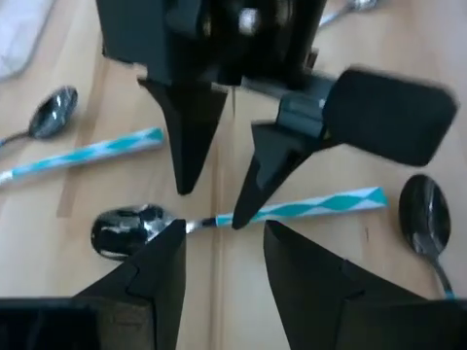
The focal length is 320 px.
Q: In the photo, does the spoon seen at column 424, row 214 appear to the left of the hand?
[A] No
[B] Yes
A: A
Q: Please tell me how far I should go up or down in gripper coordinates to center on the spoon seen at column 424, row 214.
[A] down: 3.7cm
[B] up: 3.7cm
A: A
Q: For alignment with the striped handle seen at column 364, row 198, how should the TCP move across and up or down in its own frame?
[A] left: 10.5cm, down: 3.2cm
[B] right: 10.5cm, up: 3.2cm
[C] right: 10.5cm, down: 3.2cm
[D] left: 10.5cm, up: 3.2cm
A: C
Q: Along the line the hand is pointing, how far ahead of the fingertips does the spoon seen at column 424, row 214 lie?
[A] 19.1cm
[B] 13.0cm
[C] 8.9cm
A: C
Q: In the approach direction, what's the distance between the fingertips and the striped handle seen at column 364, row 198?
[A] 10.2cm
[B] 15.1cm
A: A
